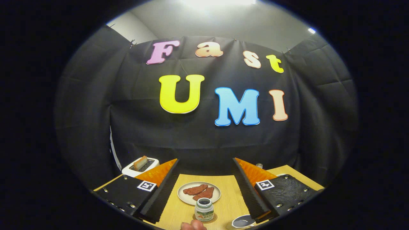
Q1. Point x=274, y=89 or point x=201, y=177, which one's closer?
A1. Looks like point x=201, y=177.

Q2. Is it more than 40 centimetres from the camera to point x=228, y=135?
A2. yes

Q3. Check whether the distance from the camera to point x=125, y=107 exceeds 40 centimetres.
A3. yes

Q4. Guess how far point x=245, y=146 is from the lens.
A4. Maybe 66.5 centimetres.

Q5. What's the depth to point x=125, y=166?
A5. Somewhere near 59.7 centimetres.

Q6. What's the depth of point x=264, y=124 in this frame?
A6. 68.5 centimetres.

